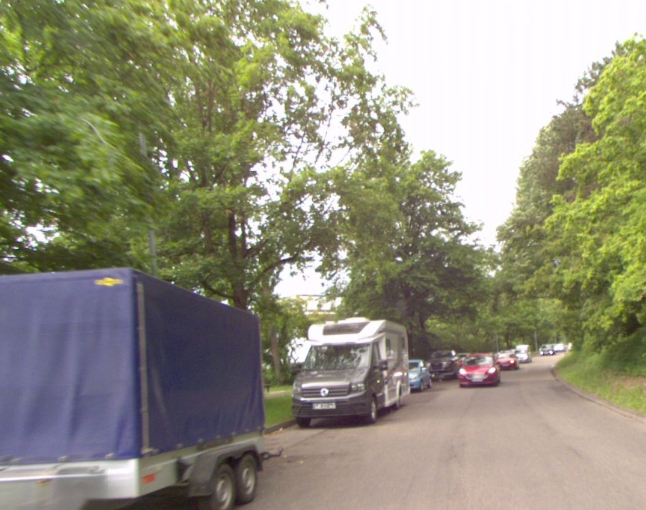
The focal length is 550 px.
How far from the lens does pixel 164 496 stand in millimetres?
4896

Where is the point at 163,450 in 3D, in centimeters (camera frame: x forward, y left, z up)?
(502, 141, -175)

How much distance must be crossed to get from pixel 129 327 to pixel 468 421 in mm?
10434

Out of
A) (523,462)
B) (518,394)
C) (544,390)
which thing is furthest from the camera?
(544,390)

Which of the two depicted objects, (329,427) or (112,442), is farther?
(329,427)

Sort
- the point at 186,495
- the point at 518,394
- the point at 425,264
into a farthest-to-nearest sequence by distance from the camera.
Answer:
the point at 425,264
the point at 518,394
the point at 186,495

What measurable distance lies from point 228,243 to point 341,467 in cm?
1334

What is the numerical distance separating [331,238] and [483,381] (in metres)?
12.5

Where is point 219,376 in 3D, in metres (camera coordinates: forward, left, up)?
(6.40, 1.14, -1.39)

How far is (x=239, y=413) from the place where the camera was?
22.3 ft

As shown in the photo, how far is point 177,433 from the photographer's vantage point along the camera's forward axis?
17.5 ft

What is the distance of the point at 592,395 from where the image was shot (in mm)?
16533

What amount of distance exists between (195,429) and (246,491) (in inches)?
44.4

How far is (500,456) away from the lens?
8233mm

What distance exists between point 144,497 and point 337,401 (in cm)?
879

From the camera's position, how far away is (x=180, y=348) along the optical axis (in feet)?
18.5

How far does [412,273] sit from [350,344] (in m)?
16.3

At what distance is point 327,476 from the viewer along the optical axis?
25.9ft

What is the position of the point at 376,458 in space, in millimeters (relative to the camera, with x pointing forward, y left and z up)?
(9013, -890, -3472)

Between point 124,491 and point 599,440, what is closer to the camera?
point 124,491

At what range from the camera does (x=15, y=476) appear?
4.65m

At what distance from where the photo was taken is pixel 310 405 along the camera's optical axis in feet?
43.2

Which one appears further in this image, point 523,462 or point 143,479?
point 523,462
